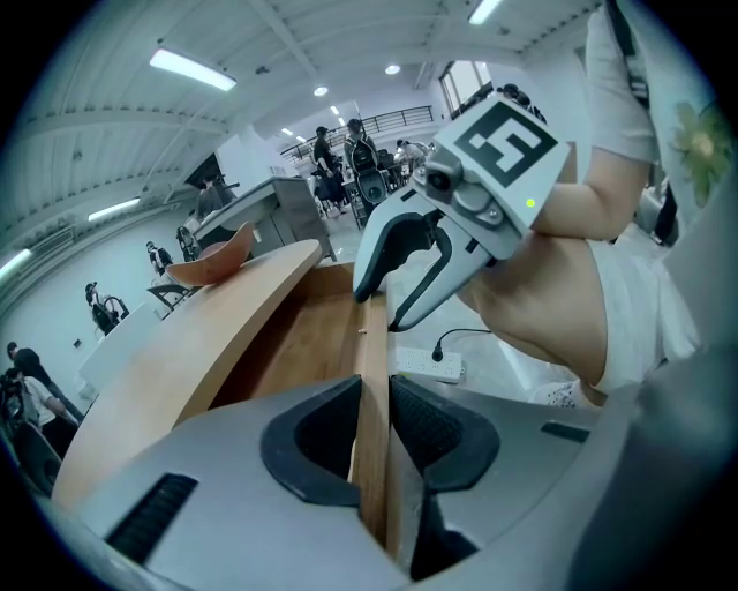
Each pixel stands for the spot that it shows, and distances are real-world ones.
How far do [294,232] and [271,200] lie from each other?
29.3cm

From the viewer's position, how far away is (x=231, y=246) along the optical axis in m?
0.30

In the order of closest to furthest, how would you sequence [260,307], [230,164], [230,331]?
1. [230,331]
2. [260,307]
3. [230,164]

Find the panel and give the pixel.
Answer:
[373,345]

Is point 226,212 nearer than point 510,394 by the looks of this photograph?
No

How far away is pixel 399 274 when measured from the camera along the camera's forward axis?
1.12 meters

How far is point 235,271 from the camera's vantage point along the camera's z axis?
0.38m

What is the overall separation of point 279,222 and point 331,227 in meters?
2.07

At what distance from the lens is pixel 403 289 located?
3.159 feet

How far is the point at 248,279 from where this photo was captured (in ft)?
0.84

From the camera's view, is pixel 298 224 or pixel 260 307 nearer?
pixel 260 307

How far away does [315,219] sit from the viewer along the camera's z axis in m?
1.12

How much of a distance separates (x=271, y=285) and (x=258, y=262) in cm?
25.6

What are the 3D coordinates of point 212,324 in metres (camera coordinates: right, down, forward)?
(-0.175, 0.035, 0.148)

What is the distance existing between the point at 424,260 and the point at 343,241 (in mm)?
1428

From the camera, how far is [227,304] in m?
0.18

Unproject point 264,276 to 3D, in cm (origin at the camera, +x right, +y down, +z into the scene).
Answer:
(-16.0, -2.5, 23.3)

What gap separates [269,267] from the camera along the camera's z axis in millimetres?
280
